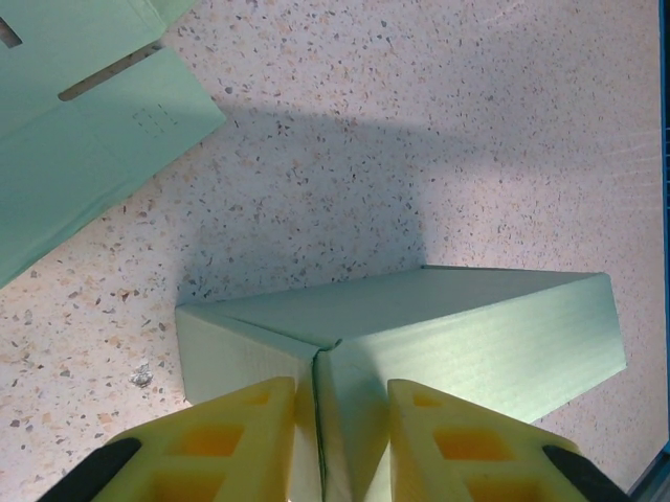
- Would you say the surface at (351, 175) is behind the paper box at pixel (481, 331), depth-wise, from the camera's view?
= Yes.
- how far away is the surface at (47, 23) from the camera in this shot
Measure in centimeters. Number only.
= 13.8
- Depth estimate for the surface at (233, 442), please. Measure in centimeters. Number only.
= 7.0
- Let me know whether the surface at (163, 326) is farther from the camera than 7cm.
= Yes.
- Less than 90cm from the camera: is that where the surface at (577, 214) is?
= Yes.
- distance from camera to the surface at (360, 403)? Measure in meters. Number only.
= 0.088
